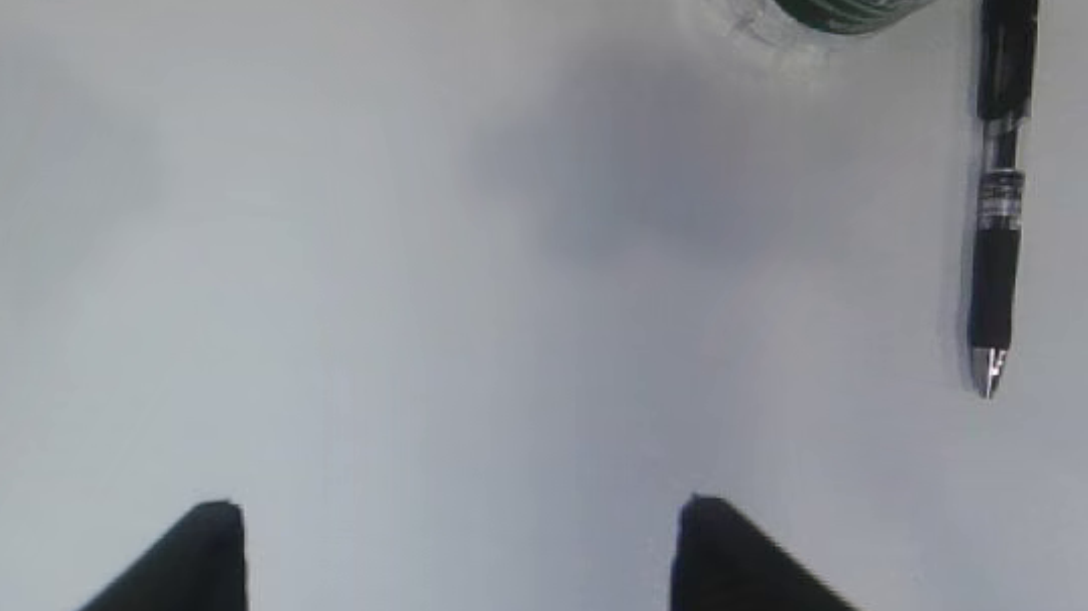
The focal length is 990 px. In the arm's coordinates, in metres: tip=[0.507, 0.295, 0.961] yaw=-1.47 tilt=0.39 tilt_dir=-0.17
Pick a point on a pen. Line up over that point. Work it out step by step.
Pen: at (1010, 25)
Where the gripper would land: (385, 420)
Offset right in the picture ≈ 0.198 m
Offset up in the picture ≈ 0.128 m
Picture right, in the arm's axes = (cos(yaw), sin(yaw)) = (cos(-1.47), sin(-1.47)) = (0.101, -0.995)
Picture up, in the arm's axes = (-sin(yaw), cos(yaw)) = (0.995, 0.101)
Move = offset right * picture right + offset up * picture up = 0.198 * (0.101, -0.995) + 0.128 * (0.995, 0.101) = (0.147, -0.184) m
New position = tip + move = (0.507, 0.295) + (0.147, -0.184) = (0.654, 0.111) m
Distance to move = sqrt(0.147^2 + (-0.184)^2) = 0.236 m
Lined up before the move (within 0.02 m)? 0.236 >= 0.02, so no
